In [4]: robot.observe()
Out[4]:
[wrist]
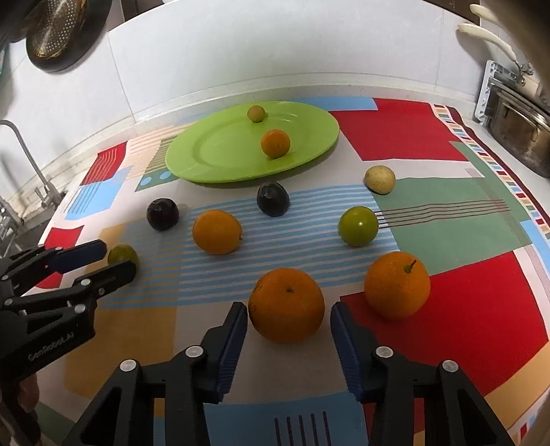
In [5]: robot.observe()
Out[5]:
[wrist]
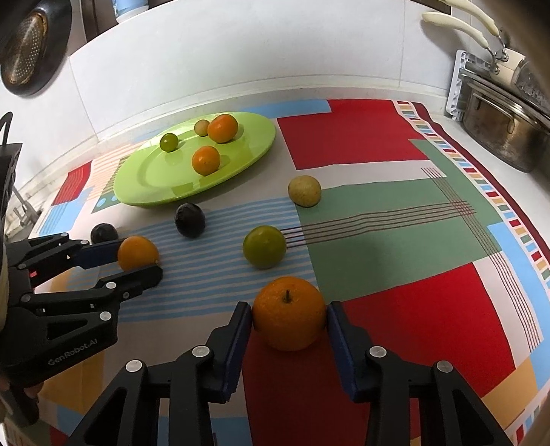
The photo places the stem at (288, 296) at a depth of 104 mm.
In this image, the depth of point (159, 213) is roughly 215 mm.
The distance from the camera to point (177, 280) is 159 mm.
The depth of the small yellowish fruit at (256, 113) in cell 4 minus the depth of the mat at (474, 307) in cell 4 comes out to 199 mm.
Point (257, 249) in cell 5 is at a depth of 147 mm.
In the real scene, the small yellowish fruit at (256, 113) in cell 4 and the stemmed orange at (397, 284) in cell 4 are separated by 294 mm, point to point.
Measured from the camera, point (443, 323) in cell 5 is 111 mm away.
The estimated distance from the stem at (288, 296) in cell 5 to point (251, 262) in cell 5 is 54 mm.
